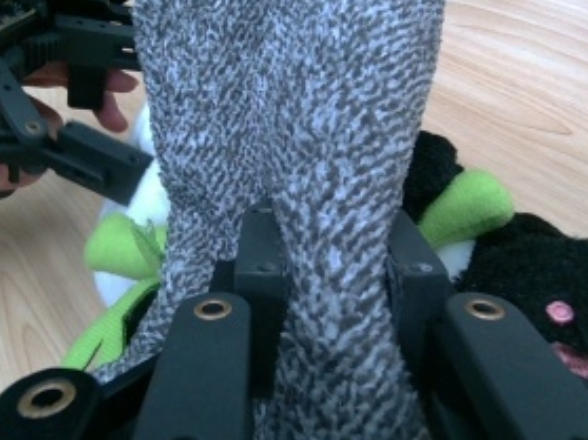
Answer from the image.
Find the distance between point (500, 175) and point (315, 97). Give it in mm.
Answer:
185
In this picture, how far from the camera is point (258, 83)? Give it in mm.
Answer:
97
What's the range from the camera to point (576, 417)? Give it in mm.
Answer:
51
